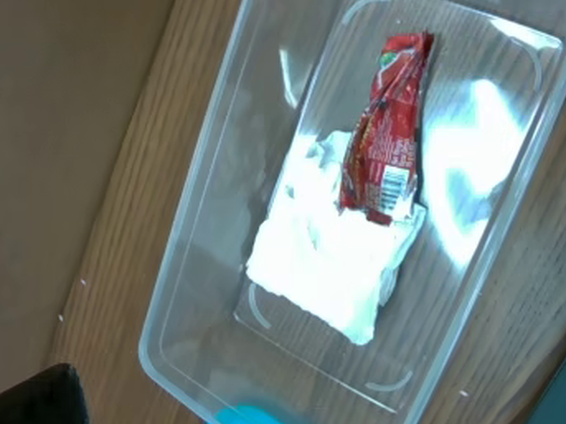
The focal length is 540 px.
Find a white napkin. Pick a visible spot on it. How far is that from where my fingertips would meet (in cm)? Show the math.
Where the fingertips would meet: at (337, 395), depth ~ 9.5 cm
White napkin: at (327, 256), depth ~ 40.3 cm
Ahead = object depth - fingertip depth = 40.3 - 9.5 = 30.8 cm
Right of the fingertips ~ -0.8 cm
Down from the fingertips ~ 0.8 cm
Distance = sqrt(ahead**2 + right**2 + down**2) = sqrt(30.8**2 + (-0.8)**2 + 0.8**2) = 30.8 cm
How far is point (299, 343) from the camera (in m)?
0.429
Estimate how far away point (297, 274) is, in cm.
41.8
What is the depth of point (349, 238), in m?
0.390
